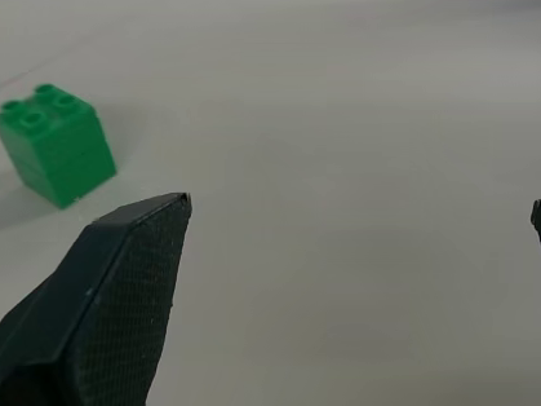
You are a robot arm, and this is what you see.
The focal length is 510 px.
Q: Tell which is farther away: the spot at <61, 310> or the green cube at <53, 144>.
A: The green cube at <53, 144>.
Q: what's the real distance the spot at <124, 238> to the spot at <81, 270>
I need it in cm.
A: 0.8 centimeters.
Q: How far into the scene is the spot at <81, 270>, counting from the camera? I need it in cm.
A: 6.9 centimeters.
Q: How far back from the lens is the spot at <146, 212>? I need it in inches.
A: 3.4 inches.
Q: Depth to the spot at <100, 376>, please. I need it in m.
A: 0.066 meters.
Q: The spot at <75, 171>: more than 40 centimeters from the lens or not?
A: No.
